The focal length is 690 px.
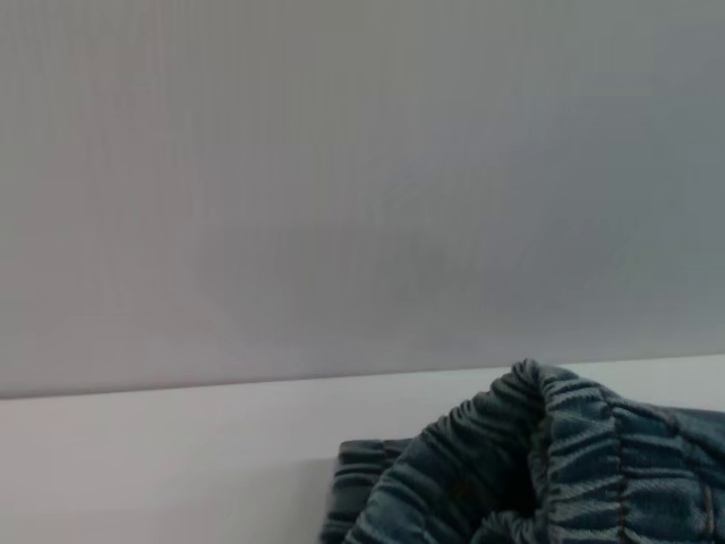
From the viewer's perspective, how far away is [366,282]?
11.37 inches

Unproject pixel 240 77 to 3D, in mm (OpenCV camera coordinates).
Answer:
(-36, -64, 223)

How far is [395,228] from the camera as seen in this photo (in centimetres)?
27.1

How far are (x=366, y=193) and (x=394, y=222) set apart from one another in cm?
1.9

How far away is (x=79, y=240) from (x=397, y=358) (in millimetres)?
149

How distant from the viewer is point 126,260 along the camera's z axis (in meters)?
0.265

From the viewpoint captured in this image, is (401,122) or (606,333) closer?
(401,122)

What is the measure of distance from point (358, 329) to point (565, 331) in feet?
0.331

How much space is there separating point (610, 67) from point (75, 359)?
0.240m

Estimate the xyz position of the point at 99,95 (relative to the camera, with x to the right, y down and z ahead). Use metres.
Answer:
(-0.081, -0.058, 0.221)

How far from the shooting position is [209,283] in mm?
278

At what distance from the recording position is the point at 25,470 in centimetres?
28.5

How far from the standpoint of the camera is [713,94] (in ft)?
0.824

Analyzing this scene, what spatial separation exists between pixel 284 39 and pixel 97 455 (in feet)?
0.617

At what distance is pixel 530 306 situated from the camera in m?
0.313

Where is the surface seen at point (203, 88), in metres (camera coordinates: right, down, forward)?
(-0.049, -0.061, 0.223)

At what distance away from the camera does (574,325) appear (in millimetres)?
327

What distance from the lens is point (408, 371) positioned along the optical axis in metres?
0.333

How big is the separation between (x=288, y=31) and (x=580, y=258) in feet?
0.521
